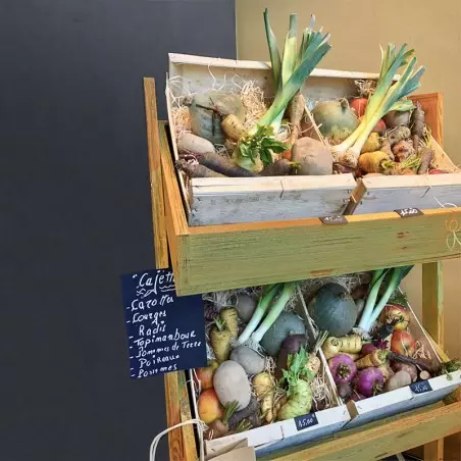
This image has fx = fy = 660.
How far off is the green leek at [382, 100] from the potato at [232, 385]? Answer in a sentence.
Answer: It's about 3 feet.
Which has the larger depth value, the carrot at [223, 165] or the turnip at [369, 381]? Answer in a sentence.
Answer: The turnip is the more distant one.
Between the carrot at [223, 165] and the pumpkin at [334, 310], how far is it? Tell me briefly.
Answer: Somewhere around 2 feet.
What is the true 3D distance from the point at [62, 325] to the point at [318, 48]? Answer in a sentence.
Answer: I get 5 feet.
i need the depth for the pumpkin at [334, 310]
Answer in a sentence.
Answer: It's 6 feet away.
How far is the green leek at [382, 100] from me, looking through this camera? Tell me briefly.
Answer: Maybe 6 feet.
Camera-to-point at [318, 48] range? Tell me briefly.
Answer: About 6 feet.
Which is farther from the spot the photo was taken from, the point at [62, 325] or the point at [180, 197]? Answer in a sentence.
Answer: The point at [62, 325] sits farther back.
